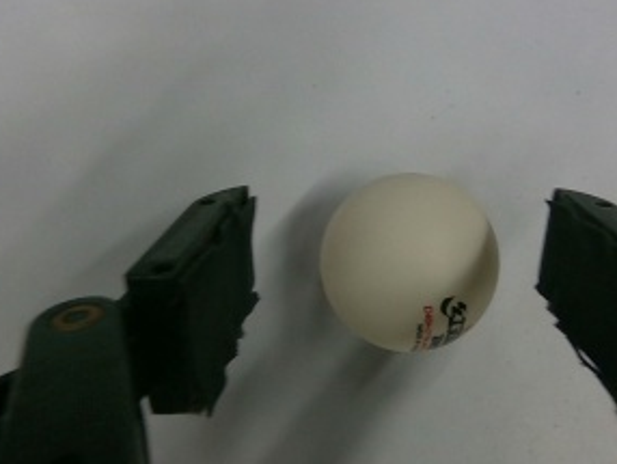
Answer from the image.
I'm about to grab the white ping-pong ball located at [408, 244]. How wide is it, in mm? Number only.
37

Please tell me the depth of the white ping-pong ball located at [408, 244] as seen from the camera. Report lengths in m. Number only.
0.090

